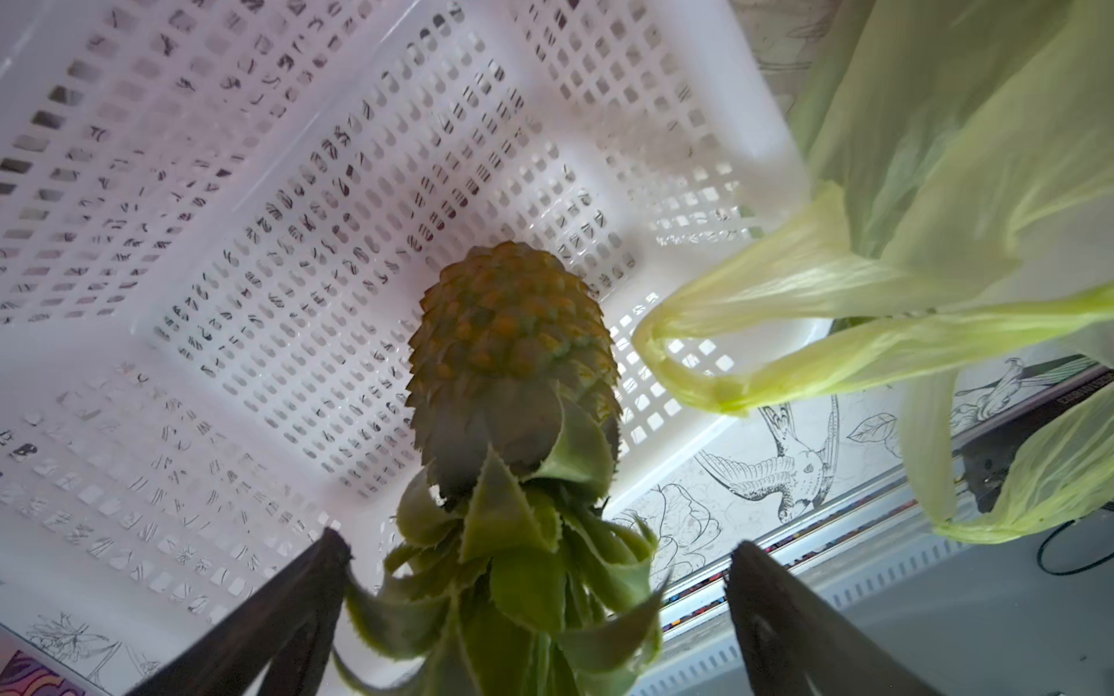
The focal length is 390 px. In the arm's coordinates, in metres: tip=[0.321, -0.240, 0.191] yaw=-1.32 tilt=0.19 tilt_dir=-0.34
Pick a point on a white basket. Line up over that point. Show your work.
White basket: at (299, 146)
Spot straight below the gripper: (510, 336)
Gap right in the picture: about -0.113 m
Gap up in the picture: about 0.107 m
Picture right, in the arm's axes = (cos(yaw), sin(yaw)) = (cos(-1.32), sin(-1.32)) = (0.248, -0.969)
Picture up, in the arm's axes = (-sin(yaw), cos(yaw)) = (0.969, 0.248)
Move = gap right * picture right + gap up * picture up = -0.113 * (0.248, -0.969) + 0.107 * (0.969, 0.248) = (0.076, 0.136) m
Goal = tip + move = (0.321, -0.240) + (0.076, 0.136) = (0.397, -0.104) m
Distance to move = sqrt(0.076^2 + 0.136^2) = 0.156 m
Already lined up (within 0.02 m)? 0.156 >= 0.02, so no
